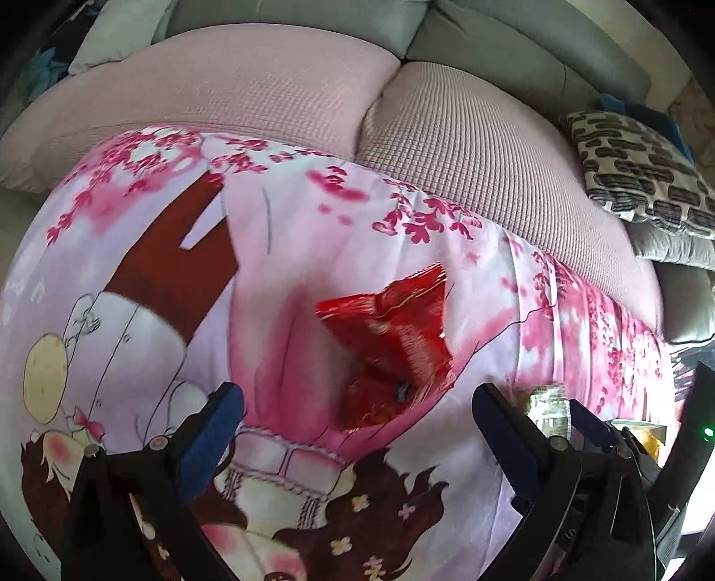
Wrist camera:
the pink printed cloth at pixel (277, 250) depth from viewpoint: 6.3 inches.
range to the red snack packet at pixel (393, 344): 4.3 inches.
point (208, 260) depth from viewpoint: 5.7 inches.
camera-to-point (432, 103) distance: 12.2 inches.
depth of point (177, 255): 5.5 inches.
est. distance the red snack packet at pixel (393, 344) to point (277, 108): 11.4 inches.
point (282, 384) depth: 5.3 inches.
